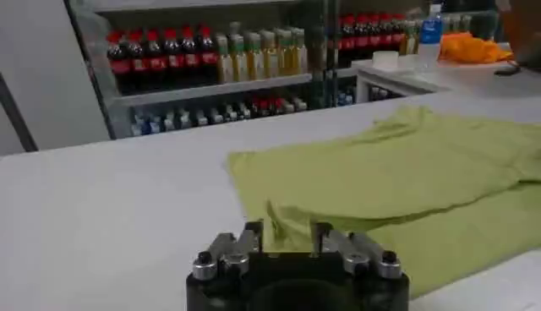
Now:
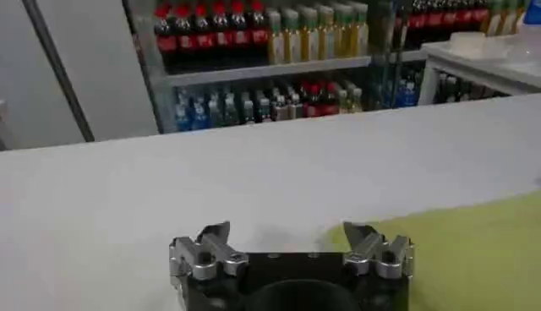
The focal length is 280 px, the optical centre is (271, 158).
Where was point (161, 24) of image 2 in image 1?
[114, 49]
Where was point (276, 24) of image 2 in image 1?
[224, 48]
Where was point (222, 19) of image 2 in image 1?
[173, 44]
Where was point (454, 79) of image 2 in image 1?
[385, 92]
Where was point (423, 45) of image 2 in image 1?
[352, 62]
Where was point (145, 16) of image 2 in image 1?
[98, 42]
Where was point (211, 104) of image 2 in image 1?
[167, 122]
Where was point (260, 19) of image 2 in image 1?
[209, 42]
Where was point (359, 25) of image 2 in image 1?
[299, 47]
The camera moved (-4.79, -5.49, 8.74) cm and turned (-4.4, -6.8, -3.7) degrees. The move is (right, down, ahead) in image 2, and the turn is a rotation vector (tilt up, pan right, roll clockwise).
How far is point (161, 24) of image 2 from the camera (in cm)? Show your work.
Match in image 1: (114, 49)
Lens distortion: small
Without the rotation = (114, 49) rotated by (4.4, 6.8, 3.7) degrees = (158, 22)
Disparity in x = 158 - 161 = -3 px, too small to triangulate
Depth by eye ≈ 105.4 cm
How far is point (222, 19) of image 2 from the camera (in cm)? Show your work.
Match in image 1: (173, 44)
Lens distortion: small
Without the rotation = (173, 44) rotated by (4.4, 6.8, 3.7) degrees = (214, 17)
Disparity in x = 214 - 222 = -8 px, too small to triangulate
Depth by eye ≈ 107.5 cm
